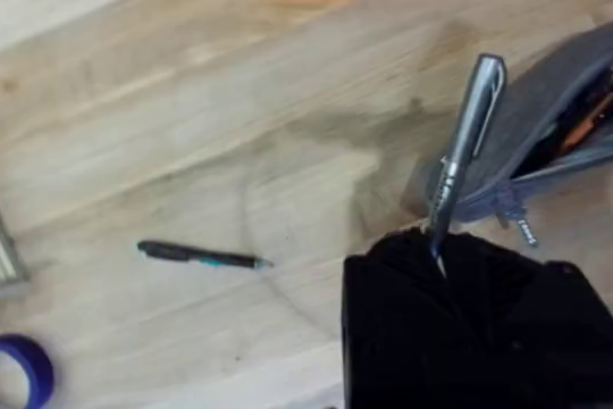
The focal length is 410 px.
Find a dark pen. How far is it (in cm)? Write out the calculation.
Pixel: (162, 250)
Edge pixels: (137, 246), (266, 266)
Size in pixels = √((266 − 137)² + (266 − 246)²) = 131 px
Actual size ≈ 14.0 cm
Distance from the camera = focal length × actual size ÷ size in pixels = 410 × 14.0 ÷ 131 = 43.8 cm
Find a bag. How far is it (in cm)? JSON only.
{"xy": [503, 180], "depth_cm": 32.7}
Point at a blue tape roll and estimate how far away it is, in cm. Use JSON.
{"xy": [11, 344], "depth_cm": 45.2}
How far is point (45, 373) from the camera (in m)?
0.461
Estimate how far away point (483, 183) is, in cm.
33.1
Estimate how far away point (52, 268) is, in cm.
46.0
